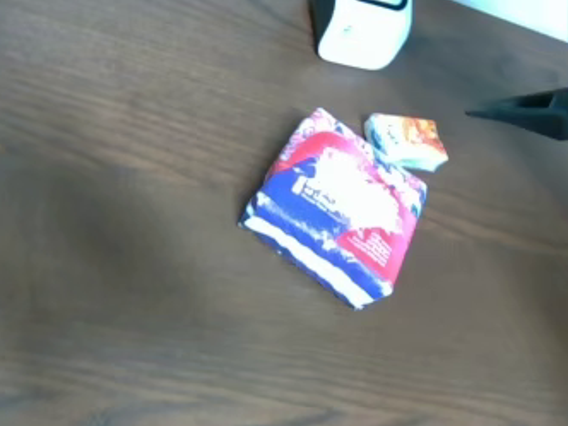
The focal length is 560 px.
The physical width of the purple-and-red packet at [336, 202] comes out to 13.5 centimetres.
